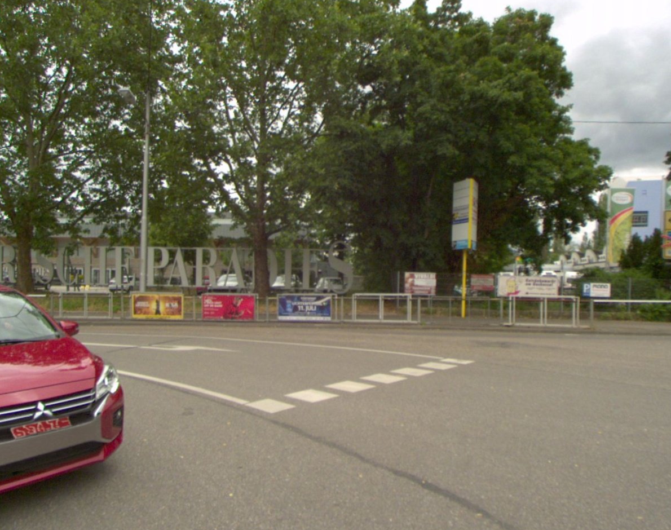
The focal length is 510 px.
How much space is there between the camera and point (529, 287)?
19.8 metres

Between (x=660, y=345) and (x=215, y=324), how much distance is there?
514 inches

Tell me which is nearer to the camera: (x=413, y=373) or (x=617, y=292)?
(x=413, y=373)

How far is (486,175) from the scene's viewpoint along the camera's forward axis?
19649 millimetres

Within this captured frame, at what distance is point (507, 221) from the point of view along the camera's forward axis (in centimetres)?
2594

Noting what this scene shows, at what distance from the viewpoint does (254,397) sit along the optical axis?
666 cm

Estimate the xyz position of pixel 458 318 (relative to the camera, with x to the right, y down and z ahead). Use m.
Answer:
(4.60, 2.04, 19.55)

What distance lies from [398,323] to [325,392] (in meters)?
10.4

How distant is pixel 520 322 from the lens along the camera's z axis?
18.4 meters

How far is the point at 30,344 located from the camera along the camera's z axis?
4260 millimetres

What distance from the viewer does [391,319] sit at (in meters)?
19.0

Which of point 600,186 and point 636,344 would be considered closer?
point 636,344

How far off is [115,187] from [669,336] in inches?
1143

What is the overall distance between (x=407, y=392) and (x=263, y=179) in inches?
523

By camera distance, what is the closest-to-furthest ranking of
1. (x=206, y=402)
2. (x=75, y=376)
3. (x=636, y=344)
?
(x=75, y=376) → (x=206, y=402) → (x=636, y=344)

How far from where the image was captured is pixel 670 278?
19.9 m

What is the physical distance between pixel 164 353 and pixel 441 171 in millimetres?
16649

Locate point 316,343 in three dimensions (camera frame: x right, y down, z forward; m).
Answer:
(-0.46, 1.87, 12.02)

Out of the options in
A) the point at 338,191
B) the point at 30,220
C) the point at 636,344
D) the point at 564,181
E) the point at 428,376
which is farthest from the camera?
the point at 30,220

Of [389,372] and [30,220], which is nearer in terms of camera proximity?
[389,372]

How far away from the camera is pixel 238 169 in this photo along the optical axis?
60.1ft

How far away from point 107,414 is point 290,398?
10.7 ft

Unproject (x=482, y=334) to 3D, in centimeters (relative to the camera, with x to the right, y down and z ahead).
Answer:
(439, 212, 1551)
